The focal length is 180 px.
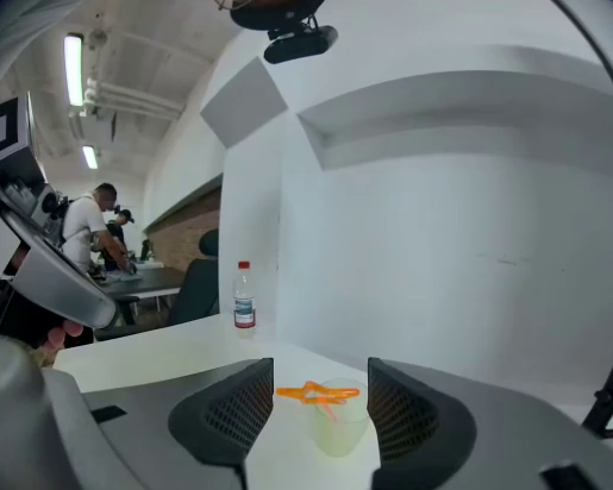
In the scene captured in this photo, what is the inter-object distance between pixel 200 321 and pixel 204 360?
234 mm

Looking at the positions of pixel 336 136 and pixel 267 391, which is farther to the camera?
pixel 336 136

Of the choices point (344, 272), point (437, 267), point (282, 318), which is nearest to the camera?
point (437, 267)

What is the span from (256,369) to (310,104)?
2.060 ft

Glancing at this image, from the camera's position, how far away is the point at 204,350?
1.217 ft

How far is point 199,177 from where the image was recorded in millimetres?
1032

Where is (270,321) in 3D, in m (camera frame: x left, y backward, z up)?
(0.105, -0.484, -0.220)

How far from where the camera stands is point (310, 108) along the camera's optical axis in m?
0.482

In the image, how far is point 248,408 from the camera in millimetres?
66

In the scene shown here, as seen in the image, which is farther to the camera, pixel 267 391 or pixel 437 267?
pixel 437 267

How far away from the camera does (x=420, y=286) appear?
1.336 feet

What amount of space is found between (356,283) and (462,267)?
293mm

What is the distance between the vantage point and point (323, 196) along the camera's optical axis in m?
0.610

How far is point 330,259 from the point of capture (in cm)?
58.1

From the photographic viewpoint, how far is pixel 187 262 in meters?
1.479

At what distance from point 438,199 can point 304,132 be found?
1.449 ft

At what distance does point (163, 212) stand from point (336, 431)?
2.281 metres

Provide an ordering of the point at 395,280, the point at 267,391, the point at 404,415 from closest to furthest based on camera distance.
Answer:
the point at 404,415, the point at 267,391, the point at 395,280

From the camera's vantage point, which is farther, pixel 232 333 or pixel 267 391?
pixel 232 333

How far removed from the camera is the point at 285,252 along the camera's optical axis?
499 mm

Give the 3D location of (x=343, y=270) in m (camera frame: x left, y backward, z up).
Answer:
(-0.116, -0.550, -0.079)

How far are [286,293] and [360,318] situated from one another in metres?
0.238

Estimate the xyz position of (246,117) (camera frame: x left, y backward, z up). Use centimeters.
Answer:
(20.9, -56.4, 45.5)
